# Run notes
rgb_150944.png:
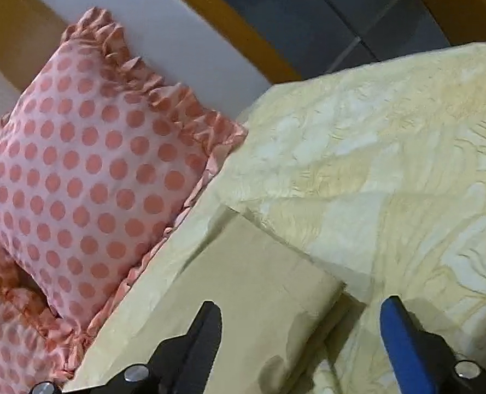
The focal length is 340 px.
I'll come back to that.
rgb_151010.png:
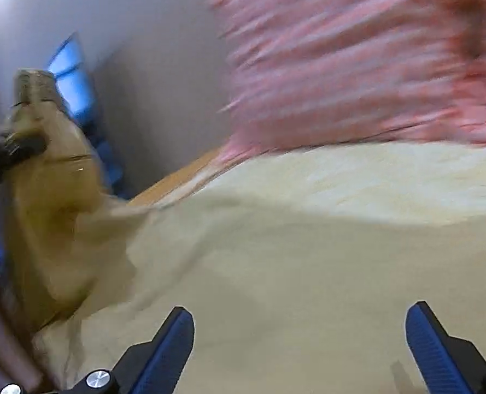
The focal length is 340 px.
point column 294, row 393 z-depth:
15.6 cm
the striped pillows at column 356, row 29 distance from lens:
42.6 cm
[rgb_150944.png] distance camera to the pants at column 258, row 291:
16.8 cm
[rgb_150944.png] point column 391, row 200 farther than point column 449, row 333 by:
6.1 cm
